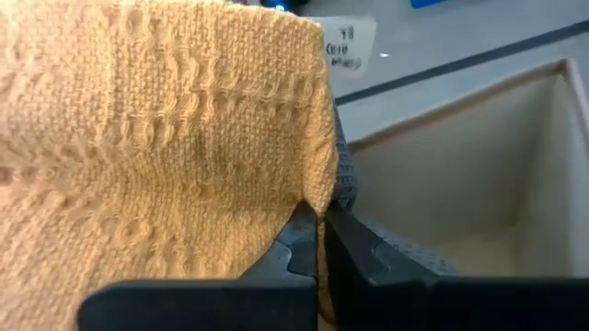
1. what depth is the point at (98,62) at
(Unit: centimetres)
8.9 cm
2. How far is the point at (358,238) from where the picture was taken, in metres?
0.073 m
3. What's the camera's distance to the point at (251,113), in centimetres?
9.5 cm
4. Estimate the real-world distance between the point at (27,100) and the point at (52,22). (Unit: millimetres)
25 mm
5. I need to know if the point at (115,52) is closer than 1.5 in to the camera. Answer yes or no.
no
